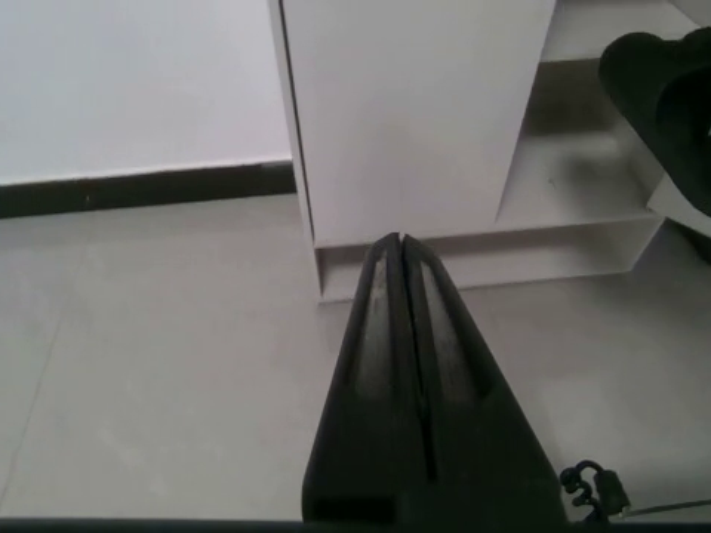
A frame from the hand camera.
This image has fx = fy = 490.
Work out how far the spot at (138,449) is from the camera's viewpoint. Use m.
0.536

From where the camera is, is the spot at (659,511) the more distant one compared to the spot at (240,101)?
no

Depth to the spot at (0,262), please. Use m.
0.690

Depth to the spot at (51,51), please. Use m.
0.575

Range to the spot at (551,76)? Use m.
0.667

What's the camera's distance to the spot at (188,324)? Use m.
0.631

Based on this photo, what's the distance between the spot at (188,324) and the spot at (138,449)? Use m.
0.162

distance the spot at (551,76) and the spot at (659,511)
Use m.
0.558

